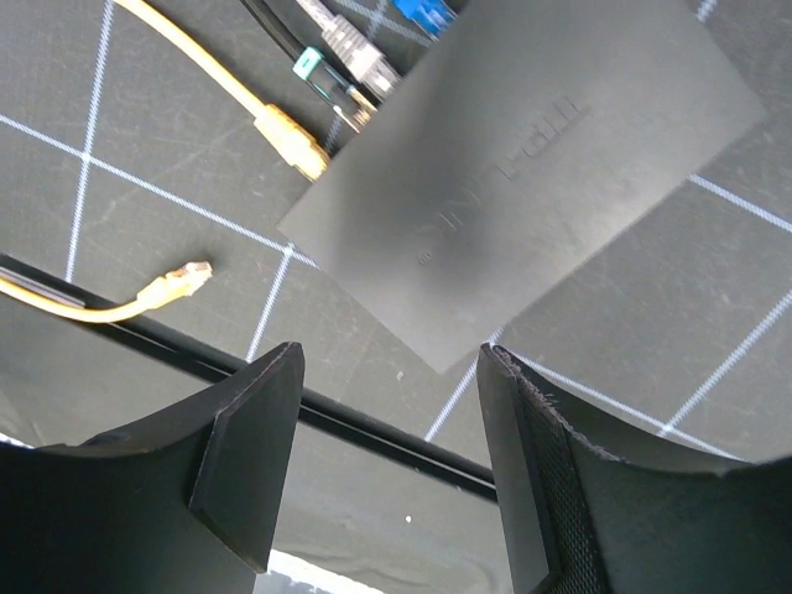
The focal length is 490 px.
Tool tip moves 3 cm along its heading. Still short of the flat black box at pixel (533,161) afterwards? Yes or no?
yes
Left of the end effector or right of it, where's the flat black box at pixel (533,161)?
For the flat black box at pixel (533,161), it's right.
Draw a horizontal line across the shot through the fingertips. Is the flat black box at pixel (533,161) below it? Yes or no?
No.
